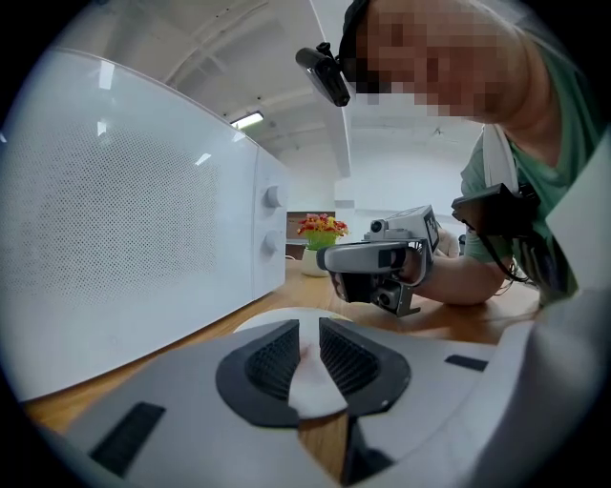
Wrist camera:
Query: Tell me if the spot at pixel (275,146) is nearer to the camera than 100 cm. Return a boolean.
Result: false
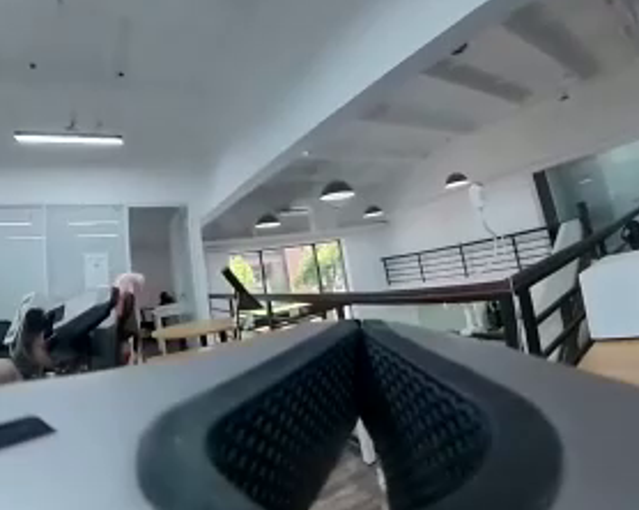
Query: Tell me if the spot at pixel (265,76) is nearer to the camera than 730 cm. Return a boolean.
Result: true
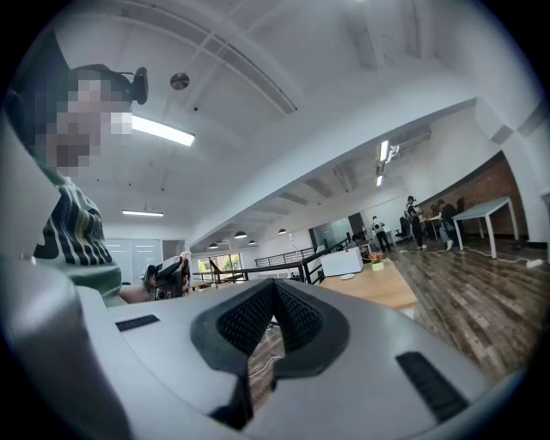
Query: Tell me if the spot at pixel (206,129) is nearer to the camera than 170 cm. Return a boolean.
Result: false
